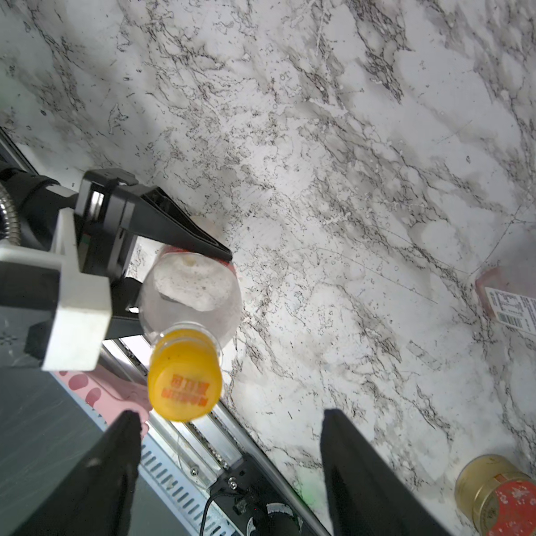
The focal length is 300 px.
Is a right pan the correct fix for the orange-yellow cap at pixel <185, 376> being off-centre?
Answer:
no
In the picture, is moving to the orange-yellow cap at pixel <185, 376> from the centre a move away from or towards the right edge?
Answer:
away from
